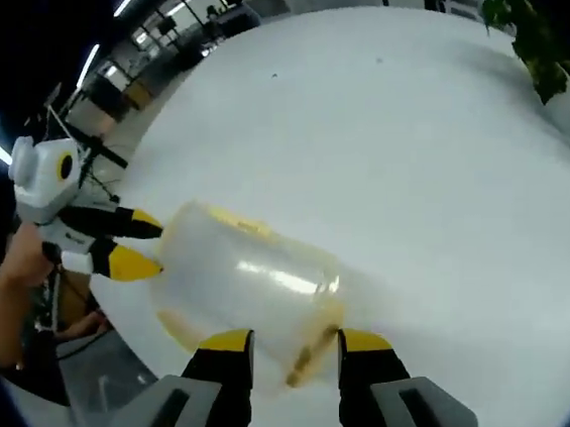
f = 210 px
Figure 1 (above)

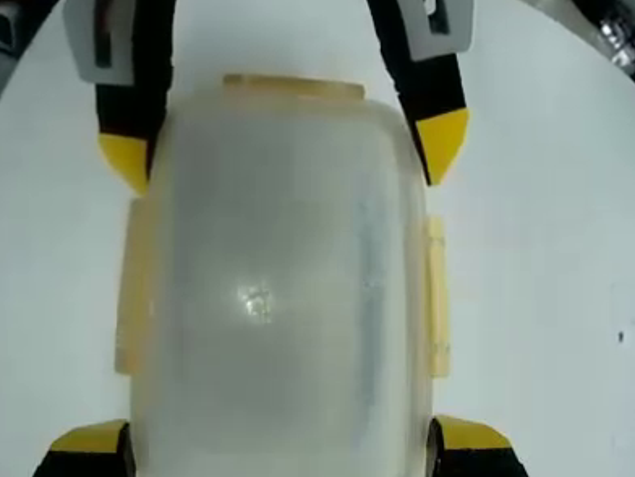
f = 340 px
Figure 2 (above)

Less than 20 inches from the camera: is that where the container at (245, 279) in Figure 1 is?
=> Yes
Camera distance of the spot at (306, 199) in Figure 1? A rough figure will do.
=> 9 inches
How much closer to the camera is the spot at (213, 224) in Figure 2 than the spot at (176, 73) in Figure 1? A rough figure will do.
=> 126 inches
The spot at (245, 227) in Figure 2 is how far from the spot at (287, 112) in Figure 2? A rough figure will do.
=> 2 inches
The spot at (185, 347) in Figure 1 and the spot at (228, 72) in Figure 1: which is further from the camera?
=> The spot at (228, 72) in Figure 1
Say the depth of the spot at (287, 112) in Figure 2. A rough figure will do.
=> 5 inches
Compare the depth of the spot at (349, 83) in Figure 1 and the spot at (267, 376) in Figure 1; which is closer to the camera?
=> The spot at (267, 376) in Figure 1
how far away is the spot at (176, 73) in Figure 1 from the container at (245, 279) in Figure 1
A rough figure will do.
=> 193 inches
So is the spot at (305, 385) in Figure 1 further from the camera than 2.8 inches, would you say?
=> Yes
